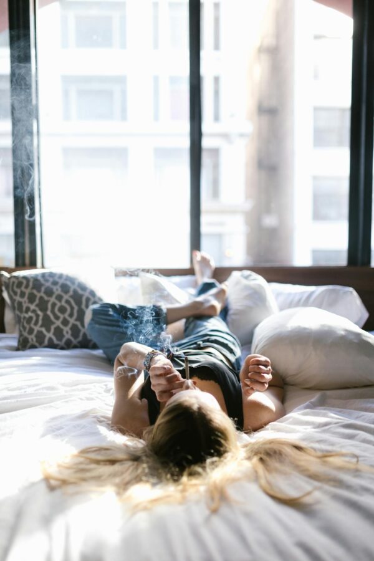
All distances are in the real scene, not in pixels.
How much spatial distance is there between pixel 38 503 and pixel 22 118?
9.24 feet

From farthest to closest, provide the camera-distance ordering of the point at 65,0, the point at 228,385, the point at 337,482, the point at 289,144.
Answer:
the point at 289,144 → the point at 65,0 → the point at 228,385 → the point at 337,482

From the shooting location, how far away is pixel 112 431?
120 cm

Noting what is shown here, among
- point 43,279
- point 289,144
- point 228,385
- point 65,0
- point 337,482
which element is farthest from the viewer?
point 289,144

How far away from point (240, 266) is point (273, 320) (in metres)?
1.10

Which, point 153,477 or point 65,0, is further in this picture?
point 65,0

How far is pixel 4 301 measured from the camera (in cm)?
281

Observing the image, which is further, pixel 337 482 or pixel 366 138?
pixel 366 138

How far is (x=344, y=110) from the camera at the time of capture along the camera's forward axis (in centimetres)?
340

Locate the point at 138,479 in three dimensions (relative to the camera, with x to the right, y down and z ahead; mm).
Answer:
(-90, 369, 866)

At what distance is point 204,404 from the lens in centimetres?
99

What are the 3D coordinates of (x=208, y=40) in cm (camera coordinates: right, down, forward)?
(15, -167, 325)

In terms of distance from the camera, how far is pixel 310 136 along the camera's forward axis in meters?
3.67

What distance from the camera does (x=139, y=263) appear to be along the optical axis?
3207 millimetres

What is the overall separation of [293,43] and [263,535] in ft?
11.8

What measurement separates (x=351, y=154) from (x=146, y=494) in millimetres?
3019

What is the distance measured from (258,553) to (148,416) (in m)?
0.69

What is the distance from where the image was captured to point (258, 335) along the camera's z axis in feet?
6.36

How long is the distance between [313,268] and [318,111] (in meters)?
1.29

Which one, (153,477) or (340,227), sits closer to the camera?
(153,477)

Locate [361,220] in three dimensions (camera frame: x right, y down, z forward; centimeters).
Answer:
(123, -42, 329)

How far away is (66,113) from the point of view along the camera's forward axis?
3211 mm

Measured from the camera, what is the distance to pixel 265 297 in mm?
2439
